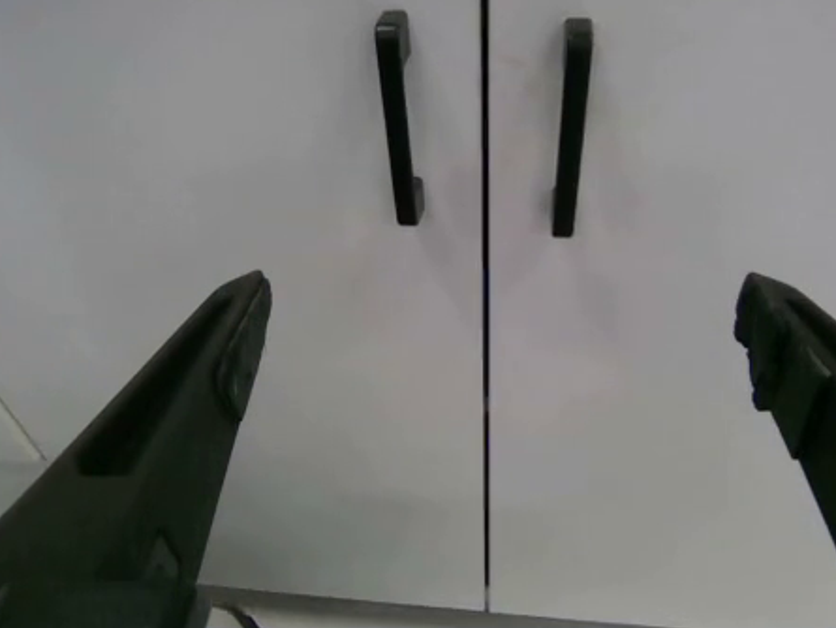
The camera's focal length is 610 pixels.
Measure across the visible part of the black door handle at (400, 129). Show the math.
Real span ≈ 9.4 cm
Opposite edges: (389, 11), (409, 225)
Span in the image = √((409 - 389)² + (225 - 11)²) = 215 px
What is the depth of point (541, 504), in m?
0.455
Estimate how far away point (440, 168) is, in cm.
28.2
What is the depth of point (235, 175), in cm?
30.1
